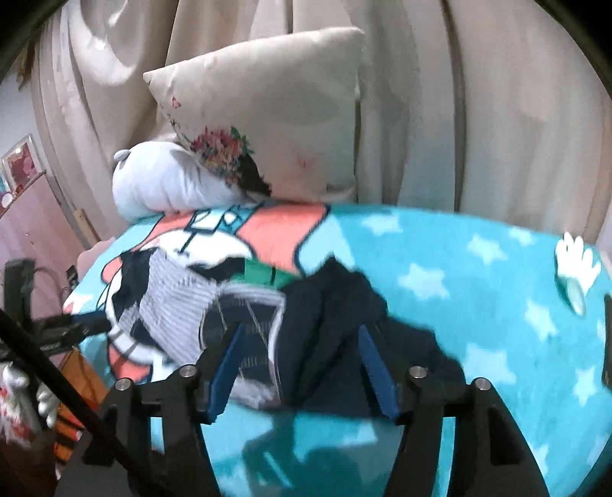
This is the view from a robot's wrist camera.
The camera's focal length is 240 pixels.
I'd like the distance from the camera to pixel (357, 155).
31.3 cm
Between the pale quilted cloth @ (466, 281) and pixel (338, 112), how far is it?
I can't tell, because I don't see any pale quilted cloth.
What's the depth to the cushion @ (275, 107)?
24.0 cm
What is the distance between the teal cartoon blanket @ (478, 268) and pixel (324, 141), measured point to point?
25.2 cm
